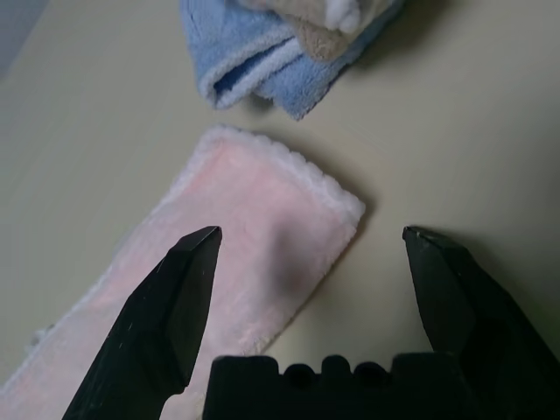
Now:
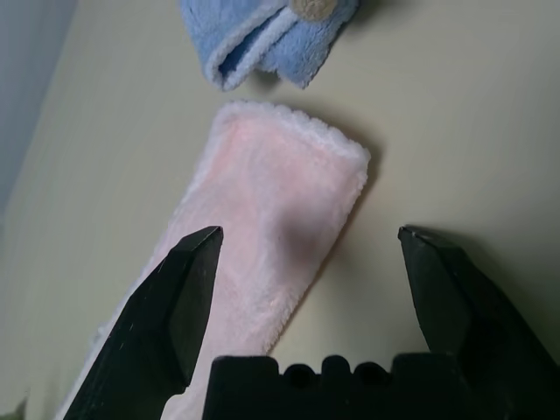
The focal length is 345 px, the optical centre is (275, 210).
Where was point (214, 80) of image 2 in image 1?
[208, 96]
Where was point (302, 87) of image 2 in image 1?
[296, 119]
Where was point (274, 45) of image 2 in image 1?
[275, 73]
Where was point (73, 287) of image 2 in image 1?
[15, 276]
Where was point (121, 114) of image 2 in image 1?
[95, 100]
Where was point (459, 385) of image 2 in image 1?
on the gripper
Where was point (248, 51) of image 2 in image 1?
[248, 74]
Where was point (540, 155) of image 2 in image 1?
[521, 239]
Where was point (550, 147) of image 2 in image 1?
[532, 233]
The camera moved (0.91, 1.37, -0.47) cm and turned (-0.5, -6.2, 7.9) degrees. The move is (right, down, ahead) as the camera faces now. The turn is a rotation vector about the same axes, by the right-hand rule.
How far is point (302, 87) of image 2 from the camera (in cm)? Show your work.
Match in image 1: (296, 119)
Lens distortion: small
Corrected for the turn = (296, 119) rotated by (0.5, 6.2, -7.9) degrees = (321, 110)
Shift in y = 110 - 87 = 23 px
Pixels from centre = 110 - 210 = -100 px
Depth = (focal length × move down - pixels from centre × move ahead) / shift = (345 × 1.37 - (-100) × (-0.47)) / 23 = (472.65 - 47) / 23 = 425.65 / 23 = 18.5 cm
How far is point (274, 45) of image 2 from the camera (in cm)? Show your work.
Match in image 1: (275, 73)
Lens distortion: small
Corrected for the turn = (275, 73) rotated by (0.5, 6.2, -7.9) degrees = (293, 68)
Shift in y = 68 - 45 = 23 px
Pixels from centre = 68 - 210 = -142 px
Depth = (focal length × move down - pixels from centre × move ahead) / shift = (345 × 1.37 - (-142) × (-0.47)) / 23 = (472.65 - 66.74) / 23 = 405.91 / 23 = 17.6 cm
